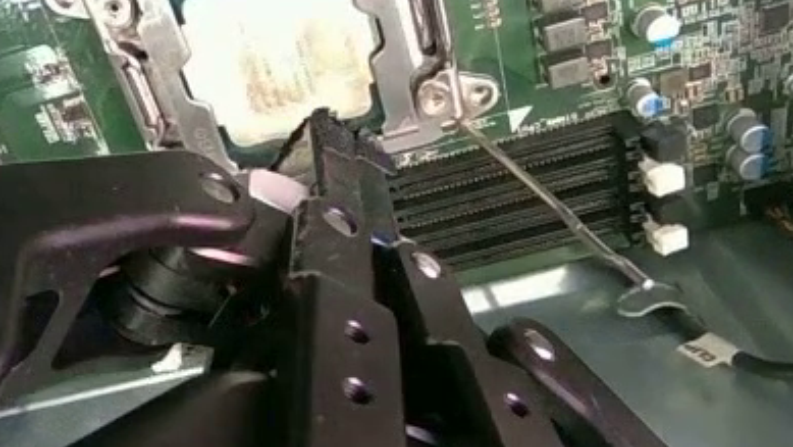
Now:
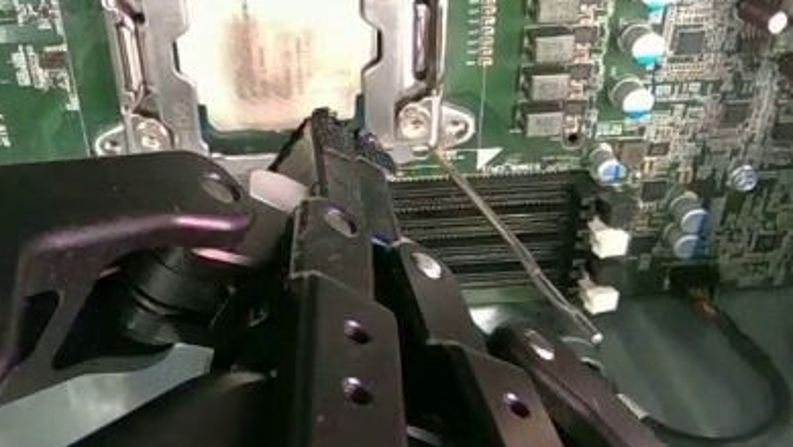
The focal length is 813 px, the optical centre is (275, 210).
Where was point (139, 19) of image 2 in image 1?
[143, 56]
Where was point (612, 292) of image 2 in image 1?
[681, 230]
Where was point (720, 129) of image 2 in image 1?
[763, 38]
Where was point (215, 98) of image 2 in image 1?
[232, 117]
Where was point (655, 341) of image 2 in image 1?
[739, 272]
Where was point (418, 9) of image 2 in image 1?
out of view
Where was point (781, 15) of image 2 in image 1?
out of view
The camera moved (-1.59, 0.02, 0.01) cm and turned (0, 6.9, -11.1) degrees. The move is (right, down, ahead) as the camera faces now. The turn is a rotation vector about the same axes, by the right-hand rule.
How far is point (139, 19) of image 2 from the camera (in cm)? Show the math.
In image 1: (143, 56)
Lens distortion: small
With the camera's turn undone = (143, 56) rotated by (0, -6.9, 11.1) degrees = (74, 19)
Parallax in x = 74 - 139 = -65 px
Pixels from centre = 74 - 275 = -201 px
Depth = (focal length * move right - pixels from centre * move ahead) / parallax = (813 * (-1.59) - (-201) * 0.01) / (-65) = (-1292.67 - (-2.01)) / (-65) = -1290.66 / (-65) = 19.9 cm
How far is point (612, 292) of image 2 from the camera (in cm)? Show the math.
In image 1: (681, 230)
Lens distortion: small
With the camera's turn undone = (681, 230) rotated by (0, -6.9, 11.1) degrees = (555, 294)
Parallax in x = 555 - 612 = -57 px
Pixels from centre = 555 - 275 = 280 px
Depth = (focal length * move right - pixels from centre * move ahead) / parallax = (813 * (-1.59) - 280 * 0.01) / (-57) = (-1292.67 - 2.8) / (-57) = -1295.47 / (-57) = 22.7 cm
